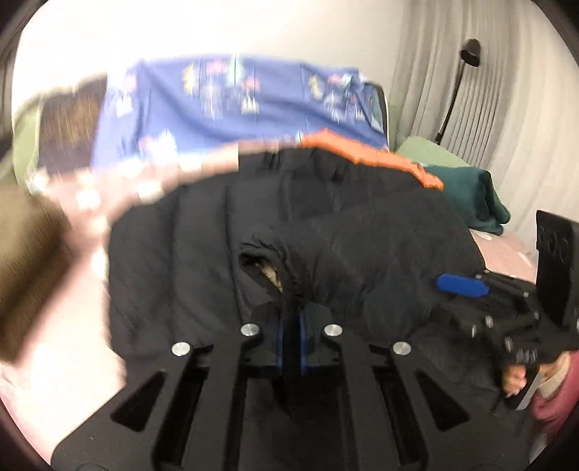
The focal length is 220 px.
what depth is the point at (368, 52) at
[metres] From where the picture was taken, the point at (368, 52) is about 1.065 metres away.
what is distance of the point at (233, 138) to the camera
[metres] The z-distance from the camera to the point at (233, 138) is 0.854 metres.
Answer this for the image: the point at (333, 291) closer to the camera than the point at (301, 82)? Yep.
Find the depth of the point at (419, 80). [metres] The point at (419, 80) has a depth from the camera of 1.078 metres.
Is the point at (337, 166) nearer the camera than the point at (126, 275), or is it the reverse? Of the two, the point at (337, 166) and the point at (126, 275), the one nearest the camera is the point at (126, 275).
